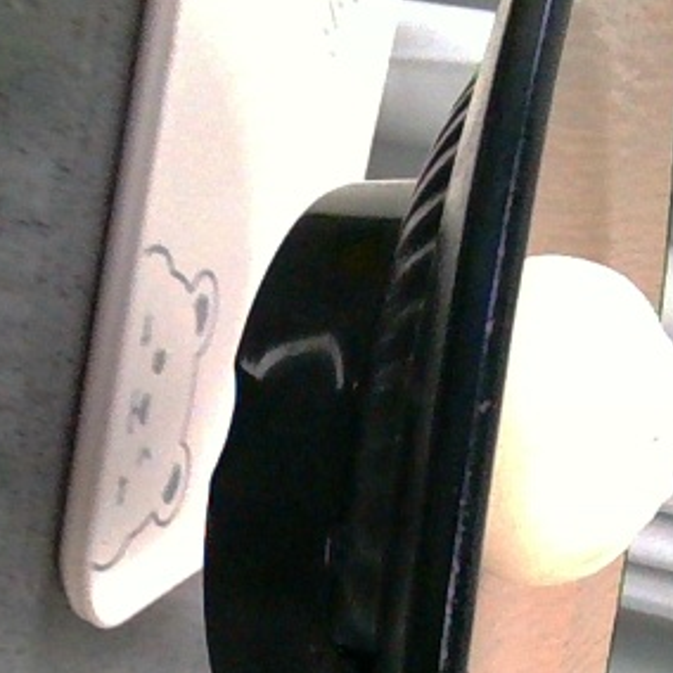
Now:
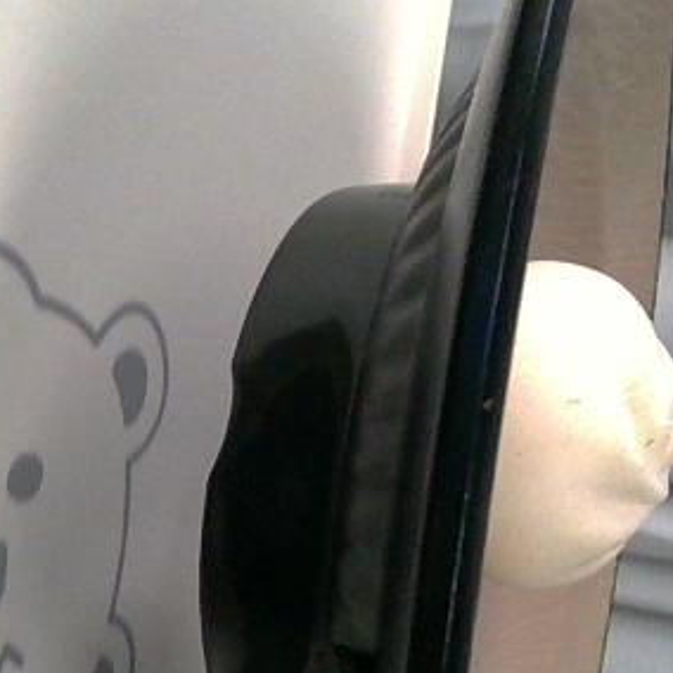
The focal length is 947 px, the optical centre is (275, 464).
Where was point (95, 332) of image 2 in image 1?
[190, 285]
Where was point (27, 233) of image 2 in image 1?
[173, 241]
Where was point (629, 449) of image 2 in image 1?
moved
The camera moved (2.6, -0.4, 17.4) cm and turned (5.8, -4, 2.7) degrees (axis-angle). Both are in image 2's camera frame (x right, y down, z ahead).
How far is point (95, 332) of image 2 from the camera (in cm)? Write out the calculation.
Same point in image 1: (190, 285)
Lens distortion: small
Corrected for the turn = (190, 285) rotated by (-5.8, 4, -2.7) degrees = (251, 386)
Shift in x = 251 − 95 = 156 px
Pixels from centre = 251 − 275 = -24 px
Depth = (focal length × move right − pixels from centre × move ahead) / shift = (947 × 2.6 − (-24) × 17.4) / 156 = (2462.2 − (-417.6)) / 156 = 2879.8 / 156 = 18.5 cm
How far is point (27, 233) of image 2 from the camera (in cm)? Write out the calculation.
Same point in image 1: (173, 241)
Lens distortion: small
Corrected for the turn = (173, 241) rotated by (-5.8, 4, -2.7) degrees = (233, 344)
Shift in x = 233 − 27 = 206 px
Pixels from centre = 233 − 275 = -42 px
Depth = (focal length × move right − pixels from centre × move ahead) / shift = (947 × 2.6 − (-42) × 17.4) / 206 = (2462.2 − (-730.8)) / 206 = 3193 / 206 = 15.5 cm
